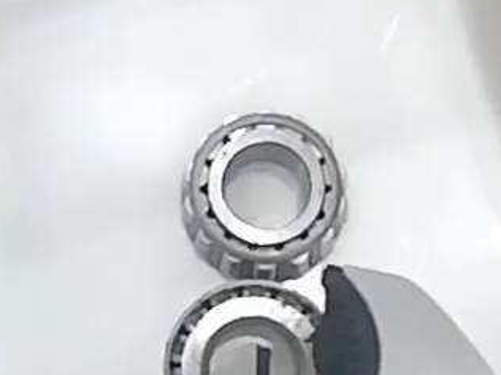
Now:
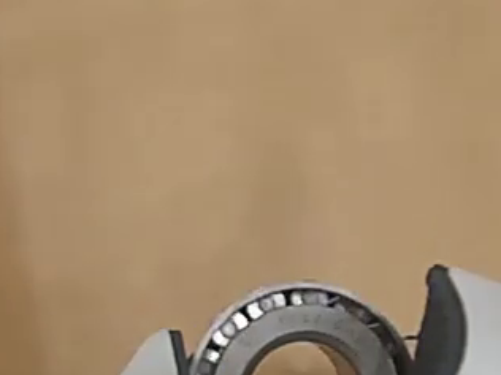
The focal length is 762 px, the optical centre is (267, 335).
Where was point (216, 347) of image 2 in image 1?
moved
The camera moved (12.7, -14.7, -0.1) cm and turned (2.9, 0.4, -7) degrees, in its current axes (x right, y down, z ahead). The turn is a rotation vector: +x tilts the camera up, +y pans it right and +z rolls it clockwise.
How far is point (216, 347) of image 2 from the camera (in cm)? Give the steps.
In image 1: it moved, so can't triangulate
Depth by eye ≈ 12.0 cm
